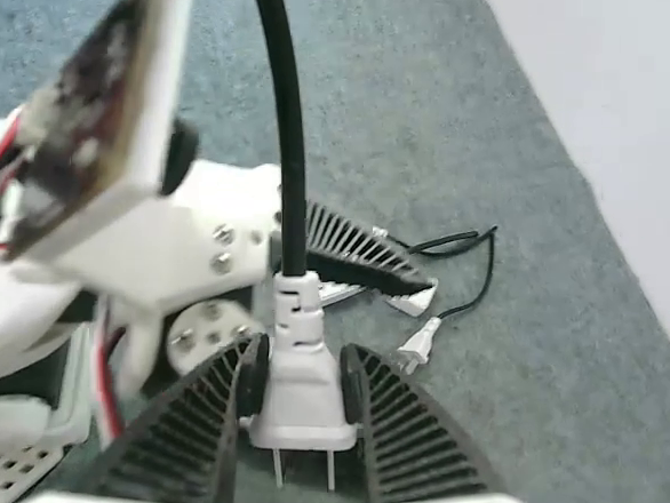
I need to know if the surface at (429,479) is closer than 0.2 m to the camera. yes
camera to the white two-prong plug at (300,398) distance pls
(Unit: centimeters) 12.0 cm
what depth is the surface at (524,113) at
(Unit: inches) 22.8 in
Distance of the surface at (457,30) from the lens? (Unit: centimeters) 60.6 cm
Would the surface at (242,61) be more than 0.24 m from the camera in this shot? yes
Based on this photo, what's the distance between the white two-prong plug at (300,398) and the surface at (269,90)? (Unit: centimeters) 38.6 cm
